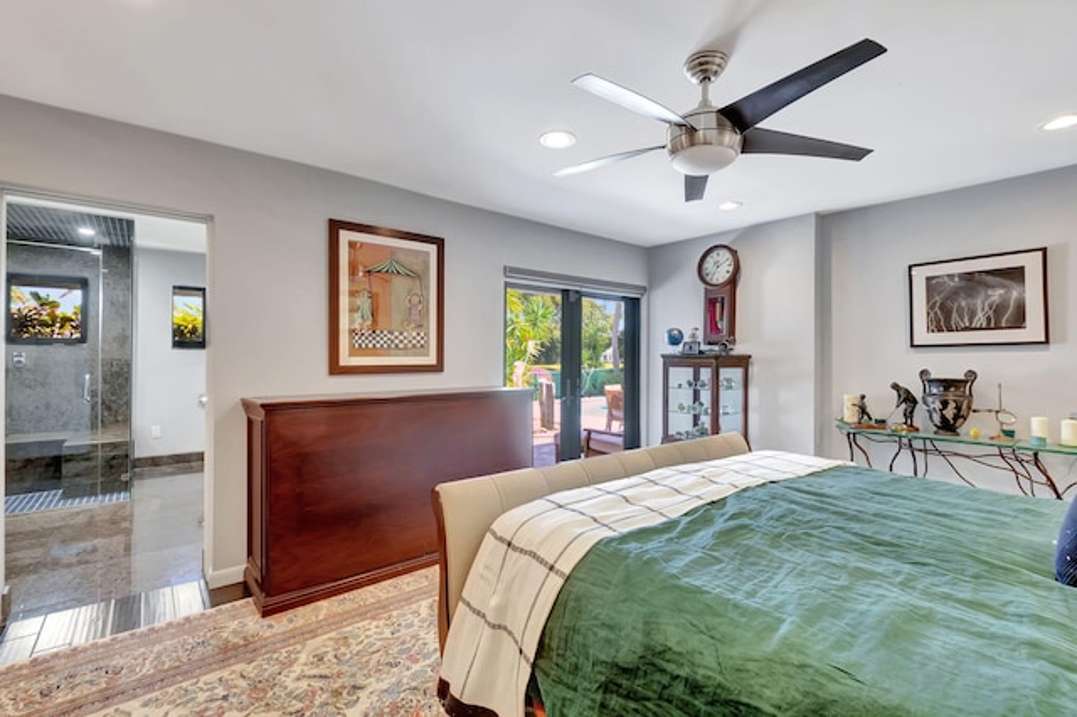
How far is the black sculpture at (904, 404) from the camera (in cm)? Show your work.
Opposite edges: (901, 385), (908, 427)
Actual size ≈ 30.2 cm
Size in pixels = √((908 - 901)² + (427 - 385)²) = 43 px
Focal length ≈ 480 px
Distance = focal length · actual size / size in pixels = 480 · 30.2 / 43 = 337.1 cm
